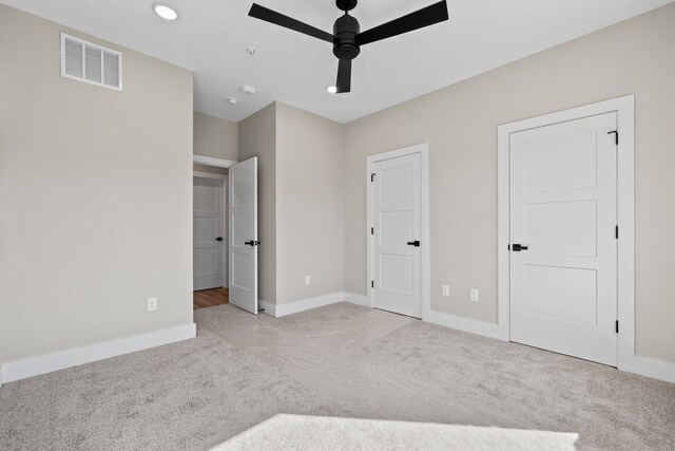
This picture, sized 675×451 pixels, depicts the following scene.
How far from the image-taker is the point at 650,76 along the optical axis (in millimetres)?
2285

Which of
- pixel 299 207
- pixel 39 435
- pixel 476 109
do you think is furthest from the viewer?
pixel 299 207

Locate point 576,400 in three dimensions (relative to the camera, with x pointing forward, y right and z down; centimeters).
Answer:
(195, 154, 113)

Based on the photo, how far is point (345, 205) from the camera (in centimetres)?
467

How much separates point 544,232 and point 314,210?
2.72 meters

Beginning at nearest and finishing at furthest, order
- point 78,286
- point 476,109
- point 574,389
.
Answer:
1. point 574,389
2. point 78,286
3. point 476,109

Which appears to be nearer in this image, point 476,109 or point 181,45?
point 181,45

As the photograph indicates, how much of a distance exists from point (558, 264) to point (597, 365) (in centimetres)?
83

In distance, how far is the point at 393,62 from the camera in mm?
2951

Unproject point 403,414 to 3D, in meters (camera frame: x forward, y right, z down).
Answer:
(1.82, 0.40, 1.14)

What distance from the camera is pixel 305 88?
11.5ft

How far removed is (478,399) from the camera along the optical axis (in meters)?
1.97

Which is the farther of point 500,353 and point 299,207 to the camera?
point 299,207

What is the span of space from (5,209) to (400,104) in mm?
3931

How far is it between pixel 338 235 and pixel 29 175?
335 centimetres

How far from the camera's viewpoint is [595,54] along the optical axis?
2.52 m

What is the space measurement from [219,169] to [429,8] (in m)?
4.70

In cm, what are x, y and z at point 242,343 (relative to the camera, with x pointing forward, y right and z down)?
(293, -92, 114)

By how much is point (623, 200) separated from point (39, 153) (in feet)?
15.0

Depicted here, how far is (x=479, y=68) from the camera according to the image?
10.1 feet

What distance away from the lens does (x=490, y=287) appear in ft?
10.2

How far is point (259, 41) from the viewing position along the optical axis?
264 cm
